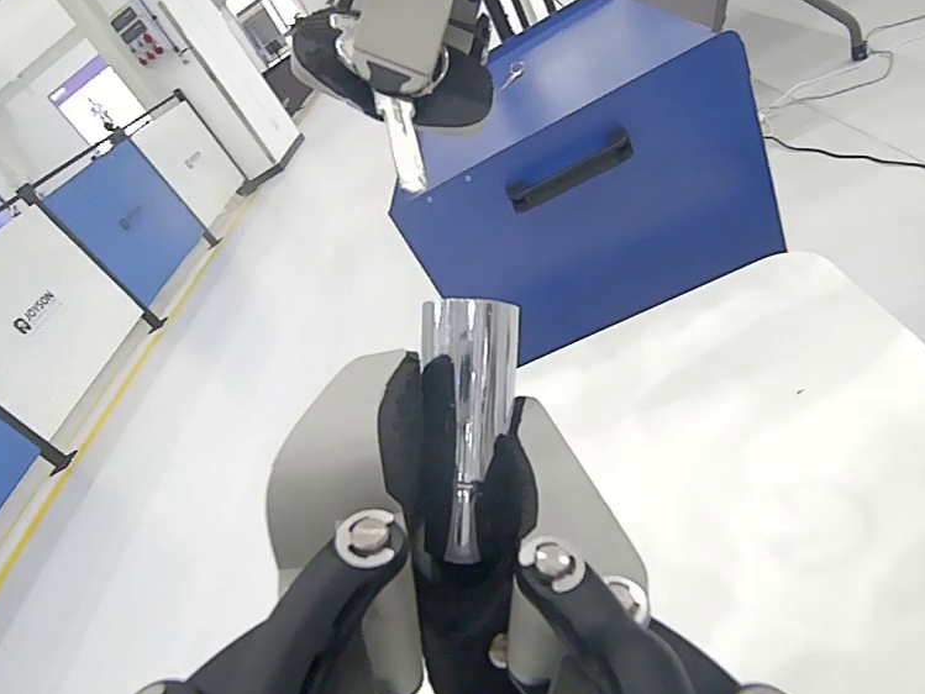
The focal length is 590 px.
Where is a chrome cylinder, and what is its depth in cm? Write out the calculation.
Location: (472, 334)
Edge pixels: (457, 562), (471, 301)
Apparent span = √((471 − 457)² + (562 − 301)²) = 261 px
Physical span ≈ 5.1 cm
Distance from the camera = focal length × physical span ÷ apparent span = 590 × 5.1 ÷ 261 = 11.5 cm
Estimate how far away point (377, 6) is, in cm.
14.7
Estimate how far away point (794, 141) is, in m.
1.921
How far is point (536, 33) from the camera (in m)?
1.070
